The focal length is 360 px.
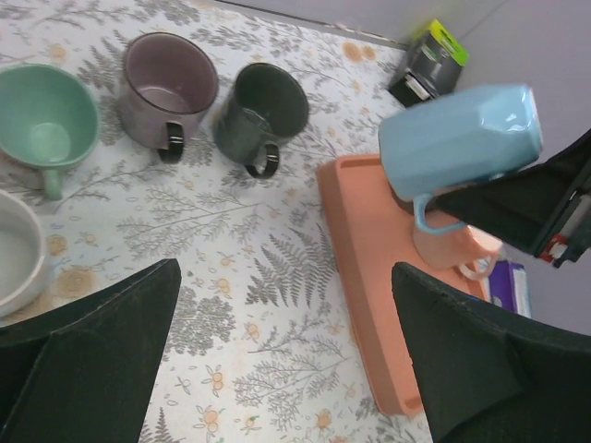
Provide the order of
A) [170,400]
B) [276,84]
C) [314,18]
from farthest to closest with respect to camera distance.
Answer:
[314,18]
[276,84]
[170,400]

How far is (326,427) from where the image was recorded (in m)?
0.408

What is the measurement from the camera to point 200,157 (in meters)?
0.426

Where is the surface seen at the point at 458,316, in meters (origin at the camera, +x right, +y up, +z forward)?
(0.043, -0.023, 0.092)

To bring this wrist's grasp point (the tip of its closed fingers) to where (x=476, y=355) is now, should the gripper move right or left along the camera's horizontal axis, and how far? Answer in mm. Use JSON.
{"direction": "right", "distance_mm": 45}

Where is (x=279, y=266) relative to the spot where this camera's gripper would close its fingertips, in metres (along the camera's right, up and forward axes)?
(-0.009, -0.032, 0.286)

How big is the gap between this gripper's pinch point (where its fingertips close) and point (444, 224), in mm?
201

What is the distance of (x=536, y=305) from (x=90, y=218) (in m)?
0.738

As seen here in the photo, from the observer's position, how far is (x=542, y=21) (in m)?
0.619

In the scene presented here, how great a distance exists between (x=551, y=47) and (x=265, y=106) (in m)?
0.527

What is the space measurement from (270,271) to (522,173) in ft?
0.889

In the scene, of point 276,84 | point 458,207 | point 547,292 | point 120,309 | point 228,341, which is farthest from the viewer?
point 547,292

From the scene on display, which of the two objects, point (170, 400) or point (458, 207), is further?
point (170, 400)

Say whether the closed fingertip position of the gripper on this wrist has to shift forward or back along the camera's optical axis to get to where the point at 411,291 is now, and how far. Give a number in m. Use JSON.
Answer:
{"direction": "back", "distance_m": 0.022}

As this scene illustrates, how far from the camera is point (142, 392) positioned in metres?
0.114

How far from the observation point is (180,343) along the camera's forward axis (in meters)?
0.360

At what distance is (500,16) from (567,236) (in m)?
0.636

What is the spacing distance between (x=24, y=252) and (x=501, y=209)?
15.71 inches

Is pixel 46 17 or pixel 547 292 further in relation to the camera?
pixel 547 292

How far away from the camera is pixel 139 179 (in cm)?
38.5

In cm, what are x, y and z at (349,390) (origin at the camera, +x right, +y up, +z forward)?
(7.4, -20.0, 43.5)

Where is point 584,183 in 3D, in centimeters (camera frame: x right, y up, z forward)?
(19.1, 2.7, 23.0)

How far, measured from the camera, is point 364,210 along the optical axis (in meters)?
0.504

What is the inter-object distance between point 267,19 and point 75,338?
568mm

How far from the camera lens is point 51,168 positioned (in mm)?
296

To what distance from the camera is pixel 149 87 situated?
40.5cm

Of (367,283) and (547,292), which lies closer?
(367,283)
